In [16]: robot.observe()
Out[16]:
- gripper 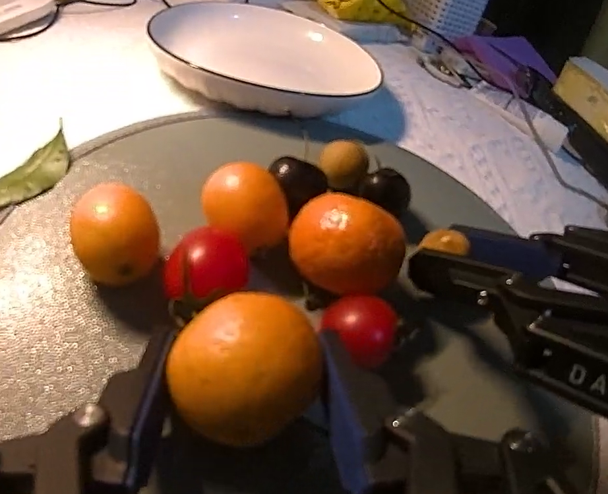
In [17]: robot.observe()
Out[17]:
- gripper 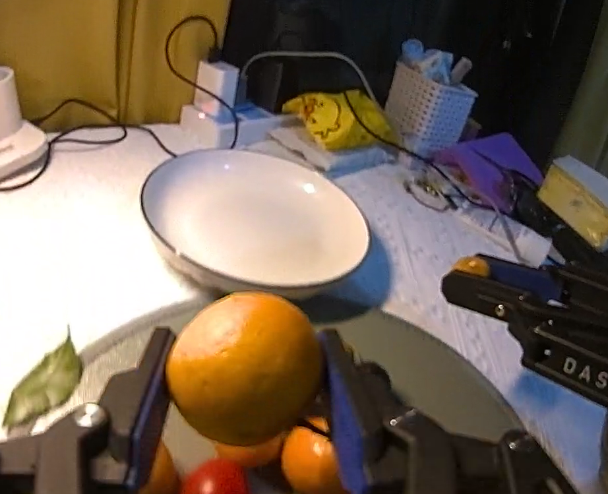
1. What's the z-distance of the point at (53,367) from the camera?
About 6.9 inches from the camera.
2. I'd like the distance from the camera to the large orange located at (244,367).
Approximately 3.4 inches.
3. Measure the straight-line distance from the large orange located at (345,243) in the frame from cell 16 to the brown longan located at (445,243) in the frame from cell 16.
Just about 2.2 inches.
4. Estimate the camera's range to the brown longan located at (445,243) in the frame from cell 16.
Maybe 6.6 inches.
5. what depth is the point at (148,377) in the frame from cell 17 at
The depth is 3.3 inches.
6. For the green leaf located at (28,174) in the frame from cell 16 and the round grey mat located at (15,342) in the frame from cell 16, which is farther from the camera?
The green leaf, by depth.
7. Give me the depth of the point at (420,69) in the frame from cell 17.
Somewhere near 19.8 inches.
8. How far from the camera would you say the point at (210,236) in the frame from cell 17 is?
Maybe 11.6 inches.
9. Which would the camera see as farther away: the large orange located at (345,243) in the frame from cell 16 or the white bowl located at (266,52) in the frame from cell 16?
It would be the white bowl.
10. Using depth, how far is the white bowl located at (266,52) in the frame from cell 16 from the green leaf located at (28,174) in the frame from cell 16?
About 8.7 inches.
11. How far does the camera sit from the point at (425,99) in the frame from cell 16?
It's about 13.9 inches away.
